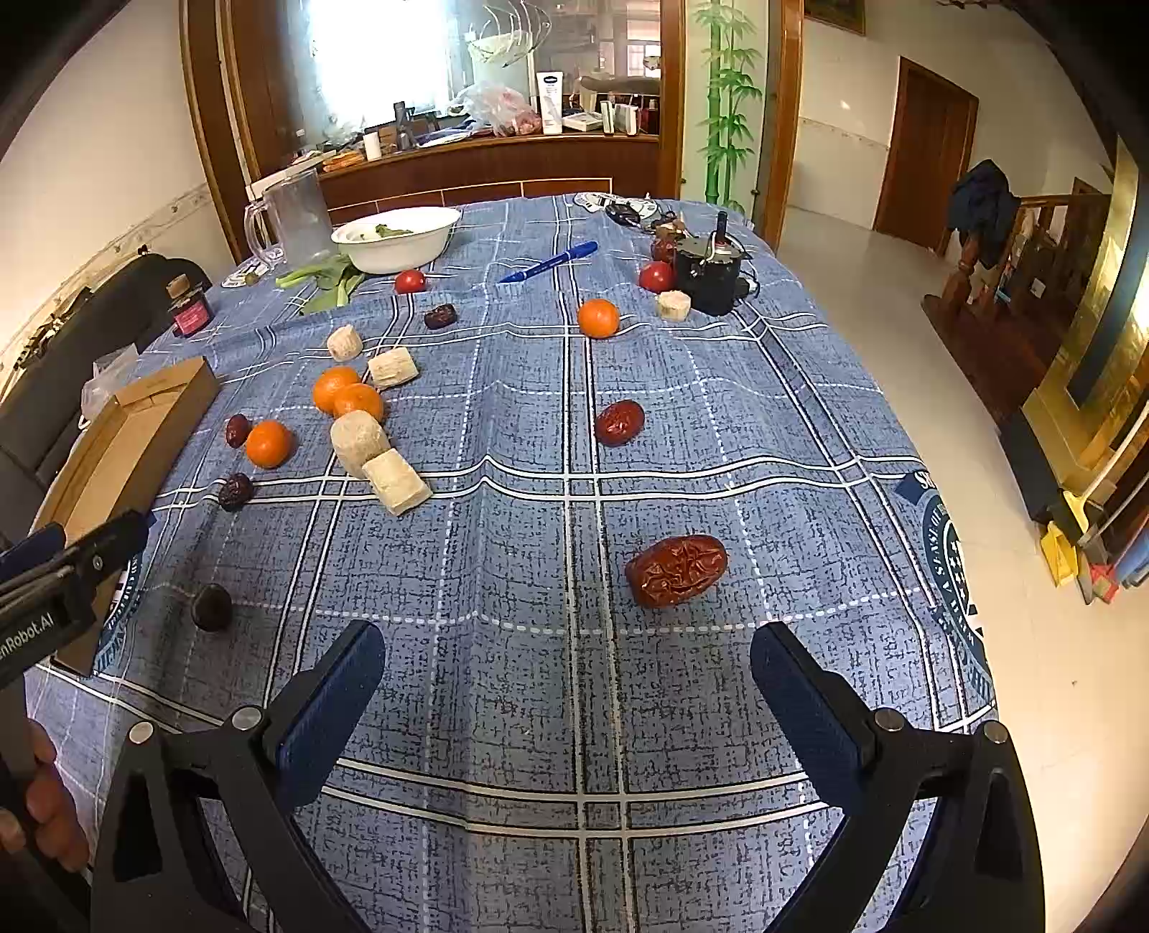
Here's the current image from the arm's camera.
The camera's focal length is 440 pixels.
A speaker who always confuses left and right asks for 'the left one' of the wrinkled red date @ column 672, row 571 and the small dark fruit @ column 237, row 490 in this picture. Which do they actually want, the wrinkled red date or the small dark fruit @ column 237, row 490?
Answer:
the wrinkled red date
Making a two-panel strip of the wrinkled red date and the small dark fruit @ column 237, row 490 arranged as they are in the photo, which panel goes on the left, the small dark fruit @ column 237, row 490 or the wrinkled red date?
Answer:
the small dark fruit
